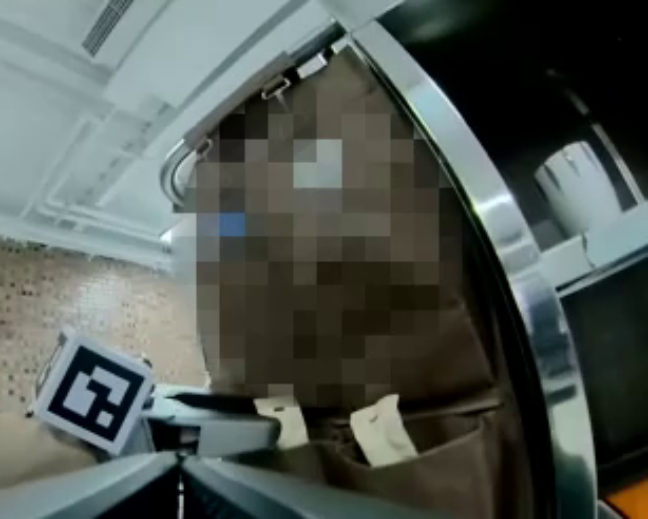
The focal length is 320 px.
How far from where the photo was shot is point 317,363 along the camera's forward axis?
0.26m

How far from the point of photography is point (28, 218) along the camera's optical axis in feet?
6.67

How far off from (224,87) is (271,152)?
2138 millimetres

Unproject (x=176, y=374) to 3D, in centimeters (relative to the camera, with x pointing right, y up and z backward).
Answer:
(-146.5, -121.2, -292.9)

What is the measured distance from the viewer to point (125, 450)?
15.5cm

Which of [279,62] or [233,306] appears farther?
[279,62]

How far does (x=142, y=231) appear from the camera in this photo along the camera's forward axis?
2.89m

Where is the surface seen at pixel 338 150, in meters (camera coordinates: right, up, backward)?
(0.013, 0.077, -0.236)

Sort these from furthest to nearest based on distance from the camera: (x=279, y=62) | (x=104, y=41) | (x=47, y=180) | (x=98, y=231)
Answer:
(x=98, y=231)
(x=47, y=180)
(x=104, y=41)
(x=279, y=62)

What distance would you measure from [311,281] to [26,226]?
312.3 centimetres

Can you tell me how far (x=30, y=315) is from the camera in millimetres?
1794

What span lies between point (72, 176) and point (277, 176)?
272.1 centimetres

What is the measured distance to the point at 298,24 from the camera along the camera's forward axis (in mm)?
1922

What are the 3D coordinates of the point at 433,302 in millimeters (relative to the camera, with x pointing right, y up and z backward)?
(73, -27, -224)

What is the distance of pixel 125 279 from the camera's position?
111.42 inches

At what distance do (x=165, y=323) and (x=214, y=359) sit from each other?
321.9cm

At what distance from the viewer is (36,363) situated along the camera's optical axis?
1694 mm

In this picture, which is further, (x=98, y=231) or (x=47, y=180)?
(x=98, y=231)

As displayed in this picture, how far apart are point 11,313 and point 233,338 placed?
8.828 feet

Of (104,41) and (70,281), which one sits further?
(70,281)

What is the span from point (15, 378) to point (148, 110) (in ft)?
7.67

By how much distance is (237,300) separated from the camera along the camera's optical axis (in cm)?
27.3

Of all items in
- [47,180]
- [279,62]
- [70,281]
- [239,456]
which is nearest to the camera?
[239,456]
